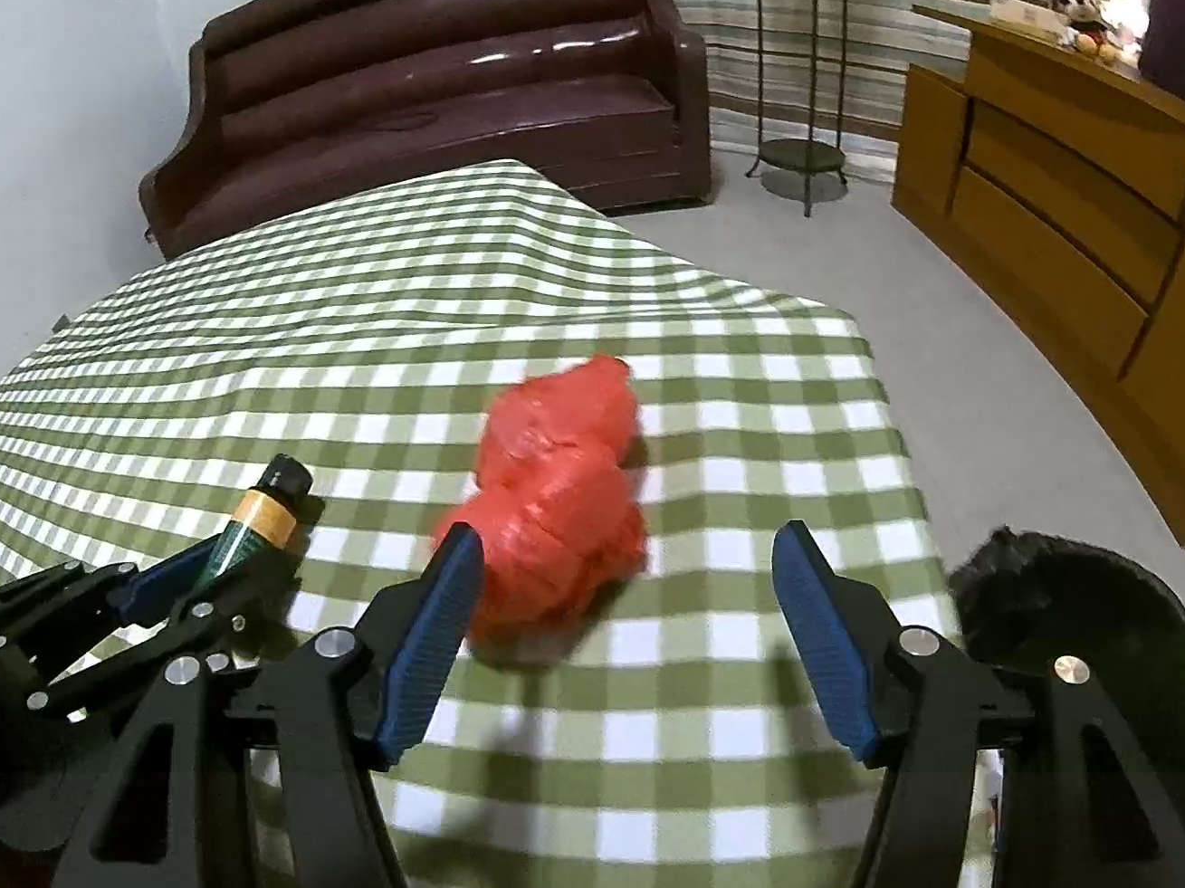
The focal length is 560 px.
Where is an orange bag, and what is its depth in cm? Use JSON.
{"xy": [556, 518], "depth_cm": 14.1}
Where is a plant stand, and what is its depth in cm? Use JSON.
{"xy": [807, 157], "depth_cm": 154.0}
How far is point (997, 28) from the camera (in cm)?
80.5
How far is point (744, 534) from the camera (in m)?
0.169
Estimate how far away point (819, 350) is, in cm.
23.2
